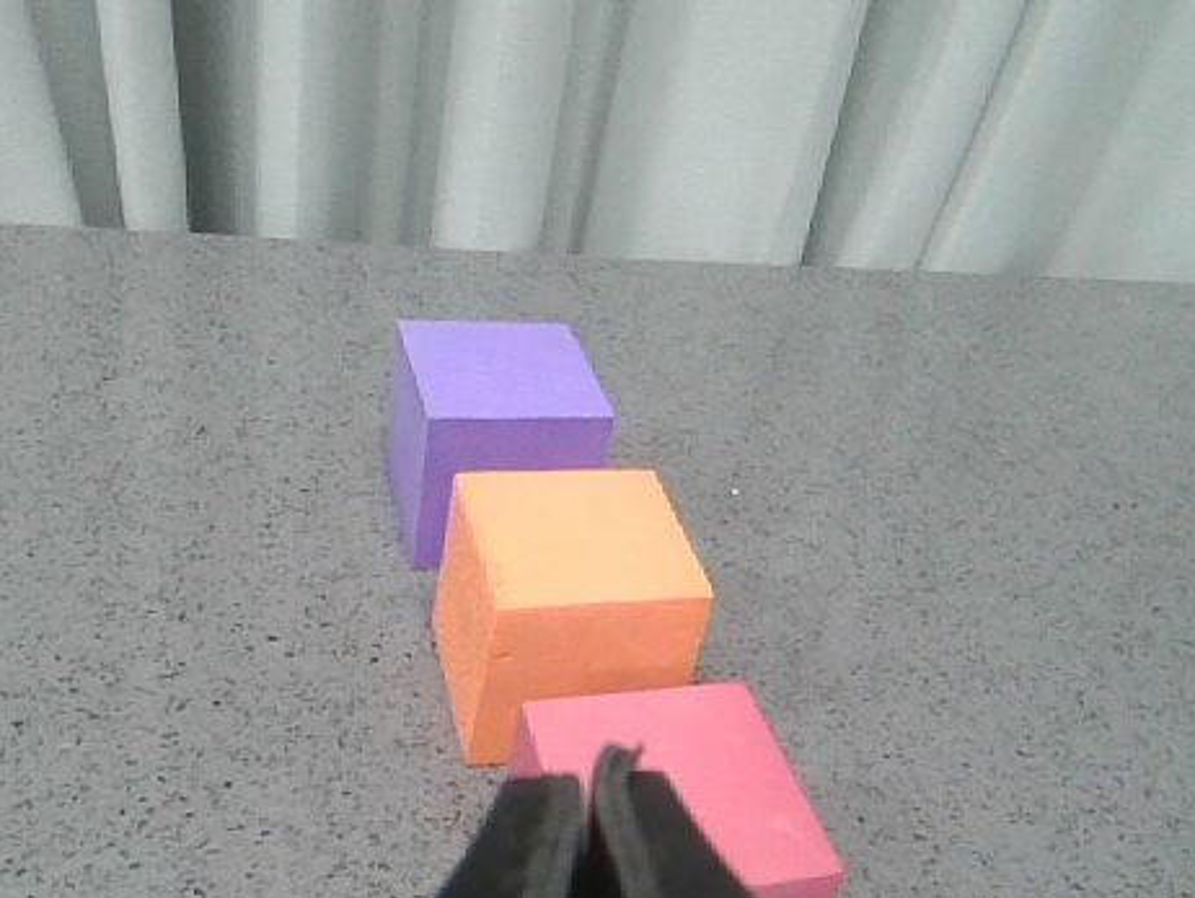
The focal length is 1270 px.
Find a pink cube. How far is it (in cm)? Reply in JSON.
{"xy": [702, 736], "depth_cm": 29.7}
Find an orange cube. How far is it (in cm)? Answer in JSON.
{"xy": [570, 593], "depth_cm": 32.8}
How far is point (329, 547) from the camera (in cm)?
42.1
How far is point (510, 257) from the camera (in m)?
0.61
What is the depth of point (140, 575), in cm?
39.6
